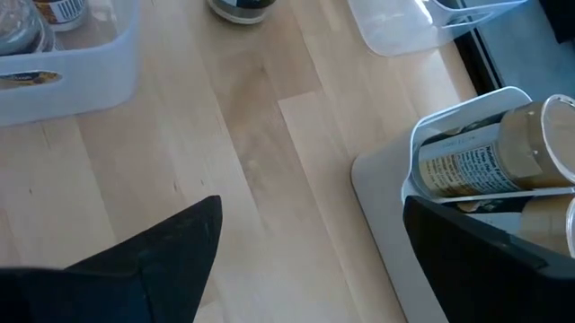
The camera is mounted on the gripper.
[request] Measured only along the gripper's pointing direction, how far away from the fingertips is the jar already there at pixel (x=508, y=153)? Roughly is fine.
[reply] 3 inches
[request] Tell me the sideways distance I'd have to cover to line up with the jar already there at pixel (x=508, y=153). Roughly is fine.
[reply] 5 inches to the right
